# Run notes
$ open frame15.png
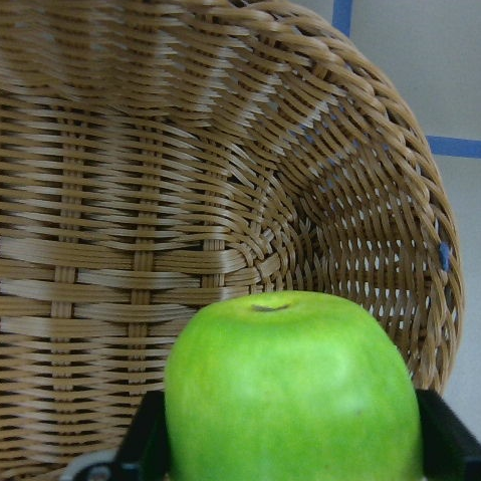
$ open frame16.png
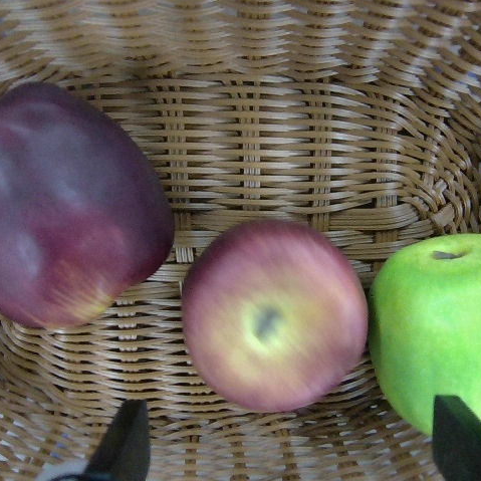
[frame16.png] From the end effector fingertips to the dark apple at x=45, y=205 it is 4 inches.
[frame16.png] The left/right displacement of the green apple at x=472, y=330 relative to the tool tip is 3 inches right.
